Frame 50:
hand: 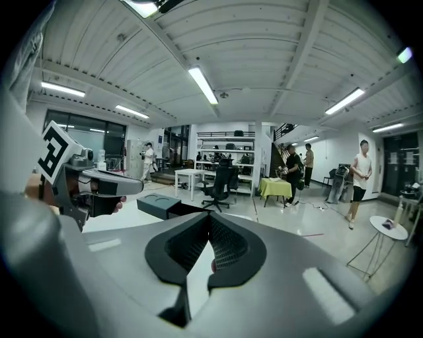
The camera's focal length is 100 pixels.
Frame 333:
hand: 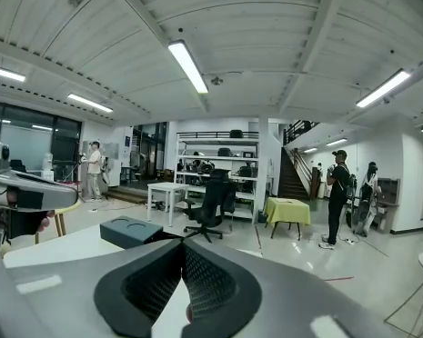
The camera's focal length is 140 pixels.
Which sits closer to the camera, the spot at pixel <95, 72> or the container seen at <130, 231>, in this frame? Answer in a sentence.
The container seen at <130, 231> is the nearer one.
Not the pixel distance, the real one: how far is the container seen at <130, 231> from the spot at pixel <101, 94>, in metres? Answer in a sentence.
The distance is about 3.5 m.
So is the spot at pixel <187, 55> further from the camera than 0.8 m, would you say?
Yes
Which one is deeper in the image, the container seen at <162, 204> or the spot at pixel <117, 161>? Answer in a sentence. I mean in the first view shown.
I think the spot at pixel <117, 161>.
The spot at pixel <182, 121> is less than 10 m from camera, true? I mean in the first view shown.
Yes
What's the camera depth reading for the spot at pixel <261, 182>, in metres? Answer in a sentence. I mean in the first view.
The depth is 2.7 m.
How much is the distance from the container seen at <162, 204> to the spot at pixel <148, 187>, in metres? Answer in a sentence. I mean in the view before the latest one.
My estimate is 3.4 m.
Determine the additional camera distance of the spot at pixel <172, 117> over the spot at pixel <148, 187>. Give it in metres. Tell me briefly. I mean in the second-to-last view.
Looks like 0.7 m.
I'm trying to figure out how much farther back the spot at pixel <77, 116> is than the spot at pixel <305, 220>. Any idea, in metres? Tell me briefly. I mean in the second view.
1.0 m.
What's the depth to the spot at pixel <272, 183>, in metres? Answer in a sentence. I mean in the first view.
It's roughly 2.2 m from the lens.
